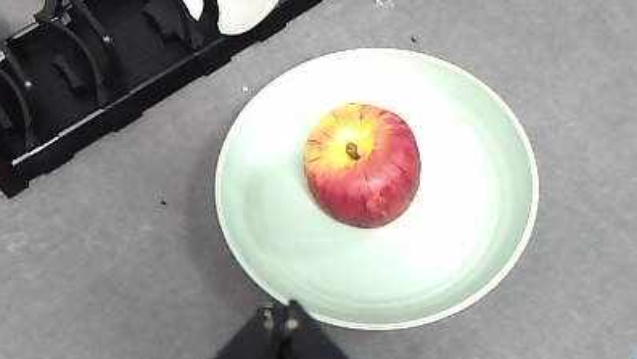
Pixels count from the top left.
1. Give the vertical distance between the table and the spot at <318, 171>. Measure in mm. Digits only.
60
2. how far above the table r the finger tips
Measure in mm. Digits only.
301
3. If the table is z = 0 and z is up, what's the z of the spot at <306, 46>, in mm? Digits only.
0
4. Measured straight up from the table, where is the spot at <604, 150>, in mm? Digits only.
0
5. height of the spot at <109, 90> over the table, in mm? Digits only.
23
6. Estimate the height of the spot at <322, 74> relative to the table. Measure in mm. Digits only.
21
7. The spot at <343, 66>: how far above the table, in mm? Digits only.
23
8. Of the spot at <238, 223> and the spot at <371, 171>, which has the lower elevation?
spot at <238, 223>
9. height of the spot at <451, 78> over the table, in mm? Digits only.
27
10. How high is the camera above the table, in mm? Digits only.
430
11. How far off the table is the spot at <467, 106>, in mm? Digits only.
21
